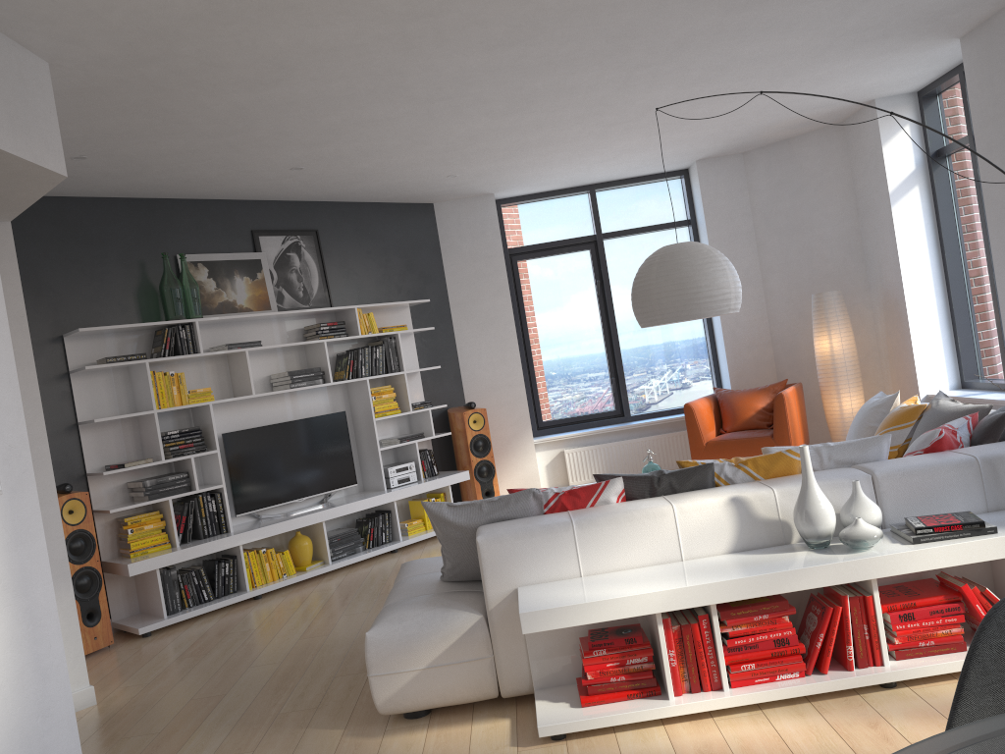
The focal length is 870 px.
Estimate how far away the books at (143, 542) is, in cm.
596.8
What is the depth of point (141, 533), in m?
5.965
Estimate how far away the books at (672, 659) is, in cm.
331.7
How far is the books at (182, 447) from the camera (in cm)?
620.0
